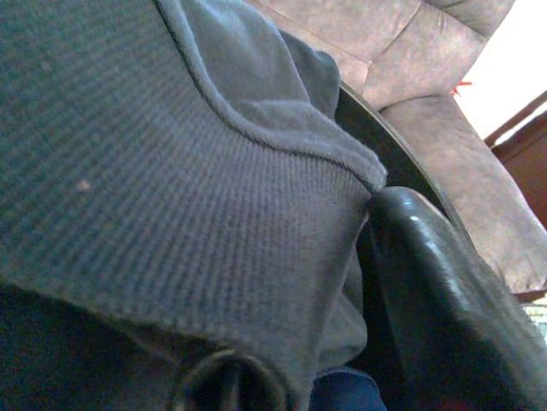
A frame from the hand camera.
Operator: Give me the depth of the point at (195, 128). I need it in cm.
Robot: roughly 7.7 cm
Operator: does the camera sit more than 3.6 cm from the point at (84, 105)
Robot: yes
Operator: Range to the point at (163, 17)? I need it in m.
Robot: roughly 0.078 m
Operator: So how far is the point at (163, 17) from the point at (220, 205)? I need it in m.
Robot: roughly 0.046 m
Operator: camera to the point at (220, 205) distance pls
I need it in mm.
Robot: roughly 67 mm
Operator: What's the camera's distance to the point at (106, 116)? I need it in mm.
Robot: roughly 62 mm
